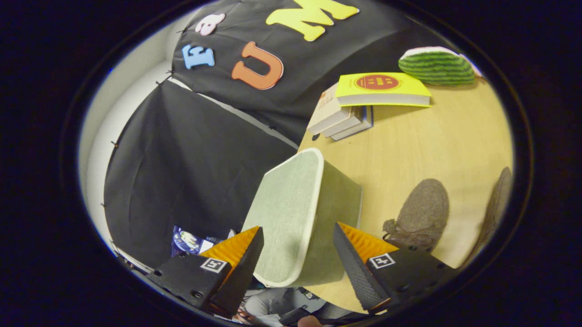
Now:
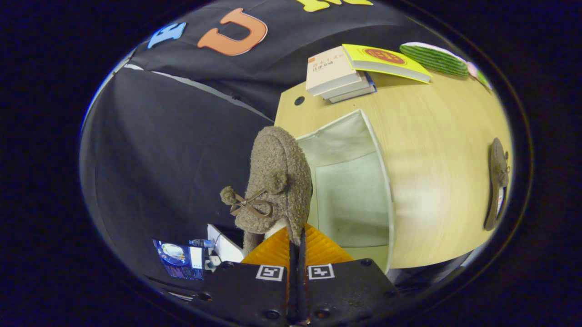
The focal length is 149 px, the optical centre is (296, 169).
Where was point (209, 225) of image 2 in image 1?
[231, 229]
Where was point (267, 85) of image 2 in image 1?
[295, 118]
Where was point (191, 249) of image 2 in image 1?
[204, 242]
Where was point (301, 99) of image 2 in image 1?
[317, 135]
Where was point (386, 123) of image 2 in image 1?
[369, 161]
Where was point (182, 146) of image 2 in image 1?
[222, 163]
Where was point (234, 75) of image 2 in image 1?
[268, 108]
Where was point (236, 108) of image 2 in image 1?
[272, 137]
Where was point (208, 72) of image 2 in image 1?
[247, 104]
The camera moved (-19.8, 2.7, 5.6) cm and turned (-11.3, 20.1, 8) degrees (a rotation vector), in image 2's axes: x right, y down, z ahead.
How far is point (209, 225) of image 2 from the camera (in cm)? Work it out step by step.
Match in image 1: (231, 229)
Lens distortion: too large to triangulate
Estimated depth ≈ 78.6 cm
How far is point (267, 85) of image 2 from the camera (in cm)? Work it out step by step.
Match in image 1: (295, 118)
Lens distortion: too large to triangulate
Estimated depth ≈ 72.3 cm
